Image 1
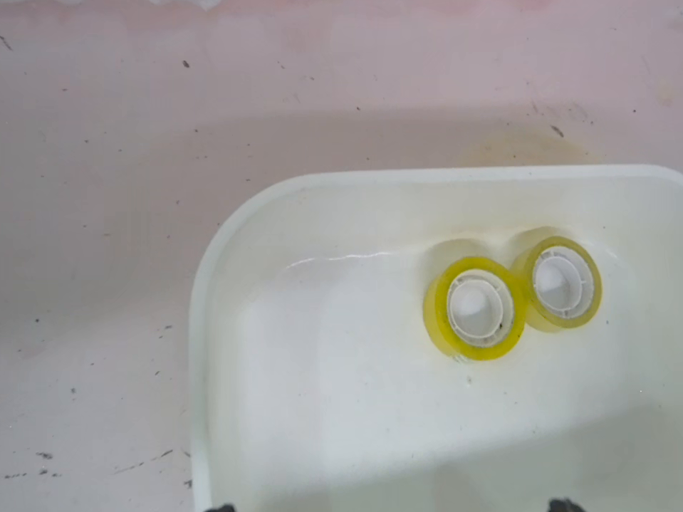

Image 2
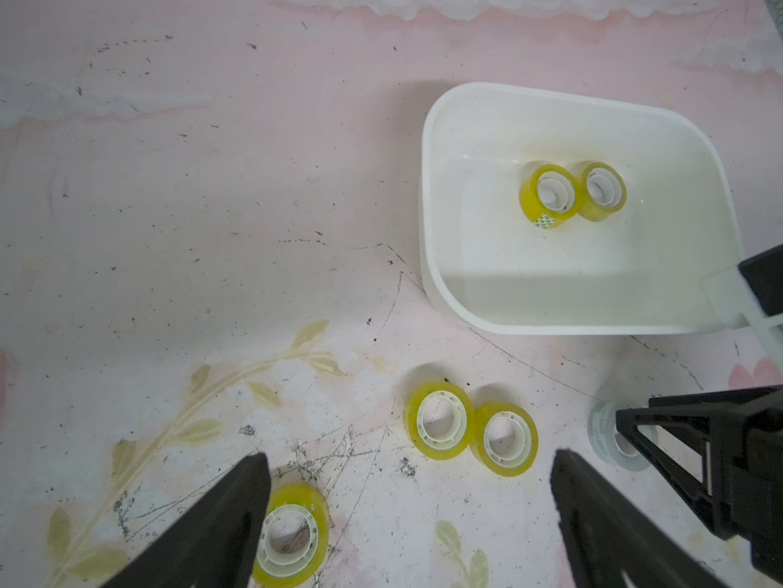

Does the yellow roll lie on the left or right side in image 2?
right
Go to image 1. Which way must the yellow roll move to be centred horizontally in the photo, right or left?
left
